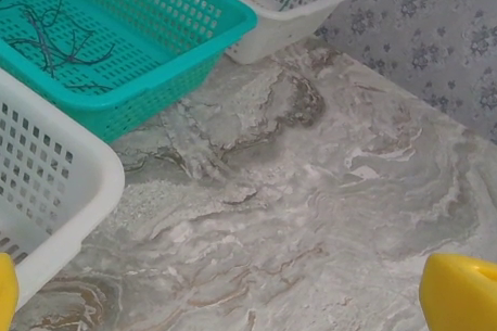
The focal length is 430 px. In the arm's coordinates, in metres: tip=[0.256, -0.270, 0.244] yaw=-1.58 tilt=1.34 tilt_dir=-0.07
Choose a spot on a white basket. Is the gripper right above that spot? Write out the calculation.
White basket: pixel (43, 181)
Where the gripper would land: below the picture
Offset right in the picture ≈ -0.085 m
Offset up in the picture ≈ 0.153 m
Picture right, in the arm's axes = (cos(yaw), sin(yaw)) = (cos(-1.58), sin(-1.58)) = (-0.009, -1.000)
Picture up, in the arm's axes = (-sin(yaw), cos(yaw)) = (1.000, -0.009)
Move = offset right * picture right + offset up * picture up = -0.085 * (-0.009, -1.000) + 0.153 * (1.000, -0.009) = (0.154, 0.084) m
Target = tip + move = (0.256, -0.270) + (0.154, 0.084) = (0.410, -0.186) m
Distance to move = sqrt(0.154^2 + 0.084^2) = 0.175 m
Lined up (within 0.02 m)? 0.175 >= 0.02, so no
